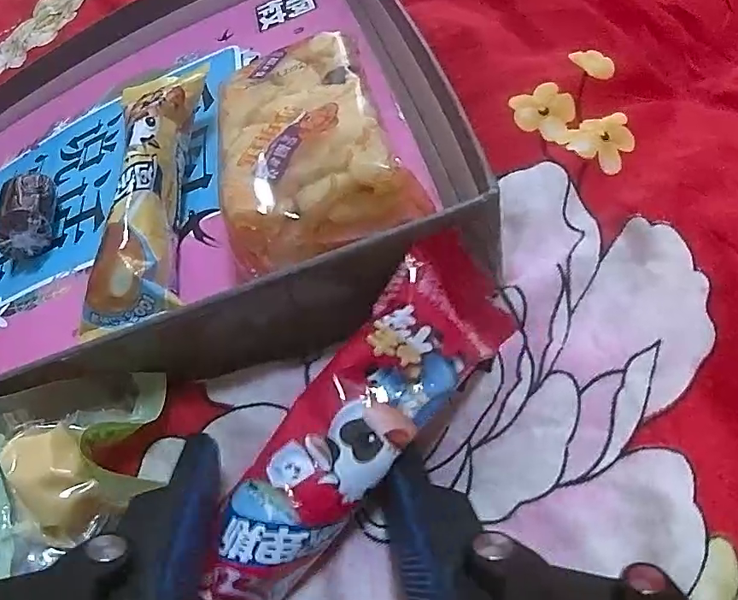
Q: is the spot at pixel (555, 48) further away than 8 cm from cam
Yes or no?
A: Yes
Q: What is the distance between the camera and the spot at pixel (333, 313)? (in centimeters)
A: About 12.6 cm
Q: Seen from the camera, which is farther off, the spot at pixel (51, 262) or the spot at pixel (664, 180)?
A: The spot at pixel (51, 262)
Q: Estimate the camera's range to the spot at pixel (311, 214). (in centimeters)
A: About 12.5 cm
Q: Compute the depth of the spot at pixel (360, 396) in camera coordinates. (in centimeters)
A: About 10.0 cm
